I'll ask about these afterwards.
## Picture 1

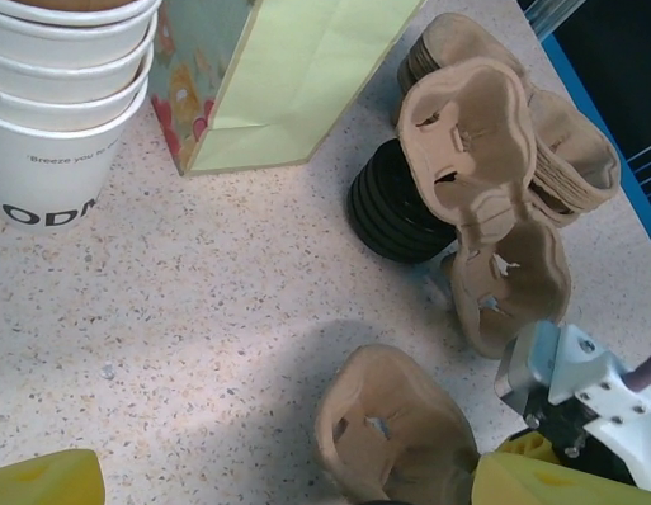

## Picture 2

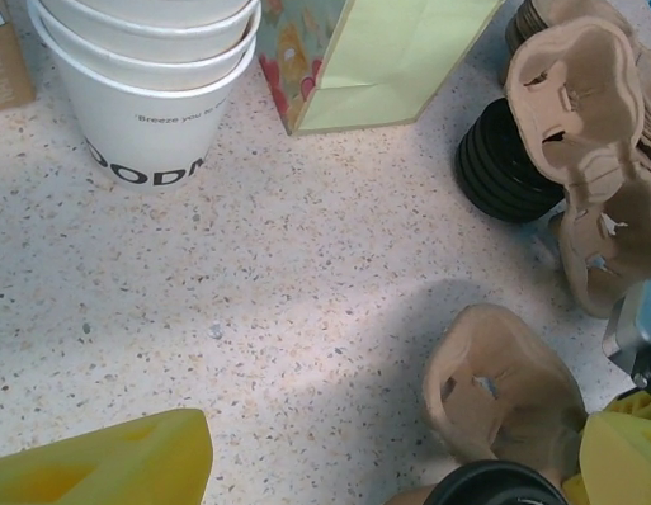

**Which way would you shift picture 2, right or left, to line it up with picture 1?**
left

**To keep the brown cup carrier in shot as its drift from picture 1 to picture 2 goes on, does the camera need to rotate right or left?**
right

